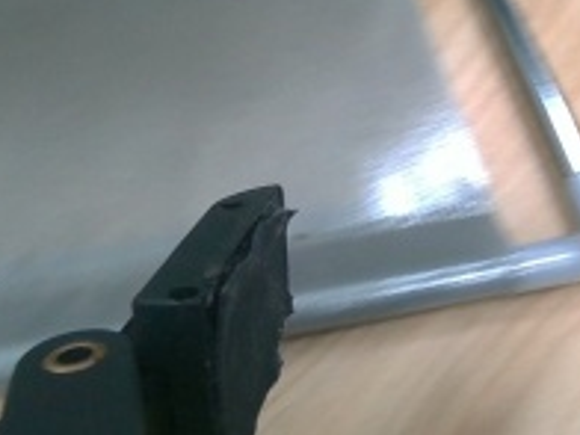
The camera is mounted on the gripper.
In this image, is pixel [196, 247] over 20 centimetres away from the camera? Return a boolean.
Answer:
False
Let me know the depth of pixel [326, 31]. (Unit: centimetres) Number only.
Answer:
20.6
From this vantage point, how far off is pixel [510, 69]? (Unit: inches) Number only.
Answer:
7.6
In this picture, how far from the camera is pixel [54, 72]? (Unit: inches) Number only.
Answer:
8.0
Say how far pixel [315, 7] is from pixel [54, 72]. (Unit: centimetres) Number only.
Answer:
8.2
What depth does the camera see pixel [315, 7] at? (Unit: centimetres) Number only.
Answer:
21.2
